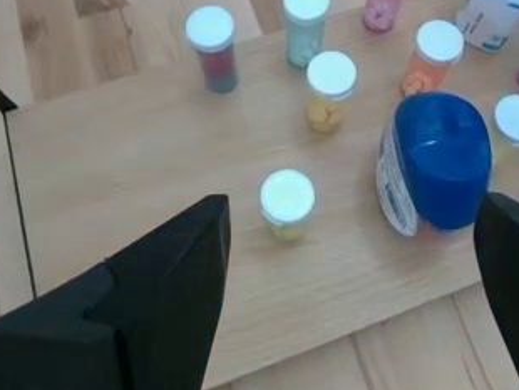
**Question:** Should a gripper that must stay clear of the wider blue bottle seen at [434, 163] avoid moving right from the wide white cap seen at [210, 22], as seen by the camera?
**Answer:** yes

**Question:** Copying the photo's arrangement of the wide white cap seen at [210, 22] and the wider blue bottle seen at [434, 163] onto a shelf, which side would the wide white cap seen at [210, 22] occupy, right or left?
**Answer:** left

